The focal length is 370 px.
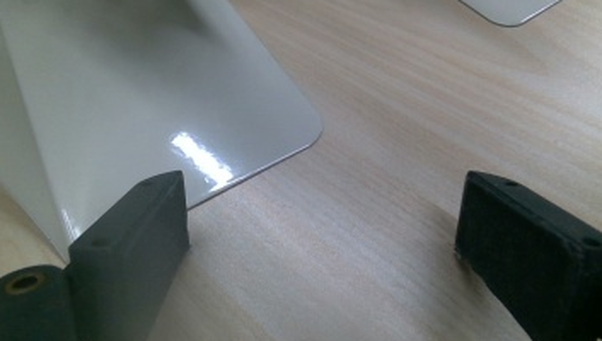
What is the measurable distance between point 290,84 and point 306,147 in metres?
0.03

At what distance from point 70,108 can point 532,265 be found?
0.14 meters

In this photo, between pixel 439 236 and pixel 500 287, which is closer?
pixel 500 287

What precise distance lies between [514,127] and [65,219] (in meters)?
0.14

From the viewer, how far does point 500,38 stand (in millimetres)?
146

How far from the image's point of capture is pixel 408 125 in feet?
0.41

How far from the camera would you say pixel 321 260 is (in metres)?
0.10

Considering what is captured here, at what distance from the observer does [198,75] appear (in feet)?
0.44

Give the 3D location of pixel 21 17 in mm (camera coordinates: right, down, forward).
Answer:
(-115, -63, 148)

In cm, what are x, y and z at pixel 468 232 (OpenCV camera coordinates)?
(3.9, 1.4, 8.7)

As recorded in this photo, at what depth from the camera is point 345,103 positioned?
0.13 meters

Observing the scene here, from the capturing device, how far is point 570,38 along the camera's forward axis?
0.481ft

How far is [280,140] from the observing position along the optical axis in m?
0.12

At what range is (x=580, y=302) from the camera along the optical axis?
2.36 inches

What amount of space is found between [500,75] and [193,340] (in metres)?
0.13

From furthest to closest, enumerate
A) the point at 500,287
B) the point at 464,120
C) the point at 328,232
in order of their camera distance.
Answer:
the point at 464,120
the point at 328,232
the point at 500,287

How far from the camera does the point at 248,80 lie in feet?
0.44

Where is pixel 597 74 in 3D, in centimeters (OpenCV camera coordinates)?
(10.8, -3.5, 13.8)

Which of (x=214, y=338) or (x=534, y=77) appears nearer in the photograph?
(x=214, y=338)

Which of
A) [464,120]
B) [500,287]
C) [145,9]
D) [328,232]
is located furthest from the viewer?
[145,9]

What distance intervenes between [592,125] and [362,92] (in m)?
0.08

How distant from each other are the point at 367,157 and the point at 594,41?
4.19 inches

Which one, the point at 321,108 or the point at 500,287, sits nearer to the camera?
the point at 500,287
